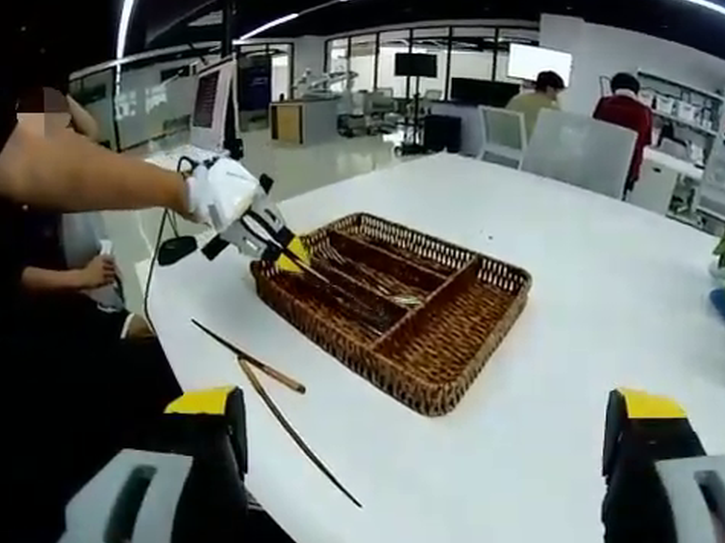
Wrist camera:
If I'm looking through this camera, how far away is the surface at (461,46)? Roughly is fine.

4.33 m

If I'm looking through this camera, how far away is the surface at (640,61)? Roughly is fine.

2.52 m

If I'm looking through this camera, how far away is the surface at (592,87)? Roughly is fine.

3.19 m

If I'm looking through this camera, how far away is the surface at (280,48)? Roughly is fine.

5.00 m

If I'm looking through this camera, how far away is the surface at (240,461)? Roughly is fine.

0.08 m

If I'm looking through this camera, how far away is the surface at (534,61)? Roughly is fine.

2.11 m

